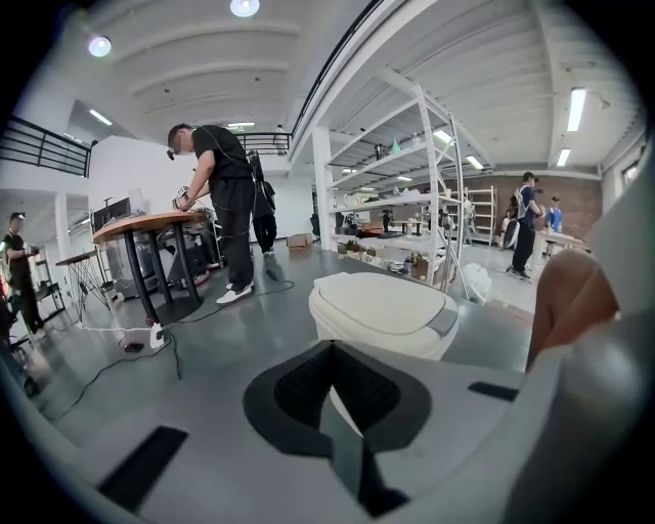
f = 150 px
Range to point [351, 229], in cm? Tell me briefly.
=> 234 centimetres from the camera.
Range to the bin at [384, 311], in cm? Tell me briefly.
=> 23 centimetres from the camera.
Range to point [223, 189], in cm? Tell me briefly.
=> 95 centimetres from the camera.
